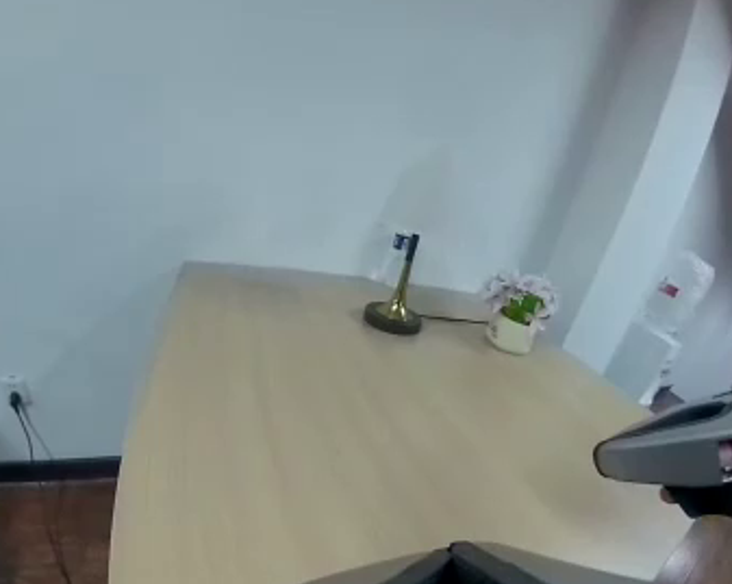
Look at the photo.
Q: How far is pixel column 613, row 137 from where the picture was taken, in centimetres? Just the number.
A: 107
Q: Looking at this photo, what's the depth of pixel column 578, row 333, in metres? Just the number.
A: 1.17
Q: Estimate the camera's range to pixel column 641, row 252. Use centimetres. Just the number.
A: 113
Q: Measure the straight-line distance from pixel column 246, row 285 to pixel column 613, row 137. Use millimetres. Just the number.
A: 1390
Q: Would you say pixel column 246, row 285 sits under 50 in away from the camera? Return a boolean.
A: True
